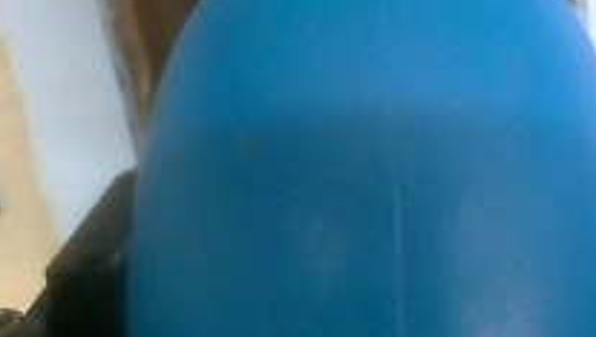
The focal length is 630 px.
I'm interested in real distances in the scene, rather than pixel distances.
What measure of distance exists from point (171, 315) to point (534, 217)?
0.128 ft

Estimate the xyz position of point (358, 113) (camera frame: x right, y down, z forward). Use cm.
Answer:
(0.6, -0.6, 6.5)

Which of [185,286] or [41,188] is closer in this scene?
[185,286]

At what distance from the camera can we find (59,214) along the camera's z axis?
34.6 cm

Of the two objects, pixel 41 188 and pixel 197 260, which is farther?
pixel 41 188

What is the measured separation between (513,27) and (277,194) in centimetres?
3.3

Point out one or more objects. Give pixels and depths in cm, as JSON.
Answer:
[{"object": "bottle", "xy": [384, 228], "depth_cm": 6.2}]

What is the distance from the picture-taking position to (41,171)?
13.33 inches

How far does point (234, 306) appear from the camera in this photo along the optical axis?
2.49 inches

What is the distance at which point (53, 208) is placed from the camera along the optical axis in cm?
34.6

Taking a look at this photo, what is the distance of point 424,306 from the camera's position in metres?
0.060

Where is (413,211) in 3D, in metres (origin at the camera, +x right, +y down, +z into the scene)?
(0.011, 0.004, 0.062)

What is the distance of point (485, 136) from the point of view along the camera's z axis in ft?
0.214

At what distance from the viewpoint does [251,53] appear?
0.231 feet

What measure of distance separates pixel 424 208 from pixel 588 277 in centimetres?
1.9

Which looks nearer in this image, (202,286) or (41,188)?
(202,286)

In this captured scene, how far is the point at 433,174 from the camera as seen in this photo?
0.063m
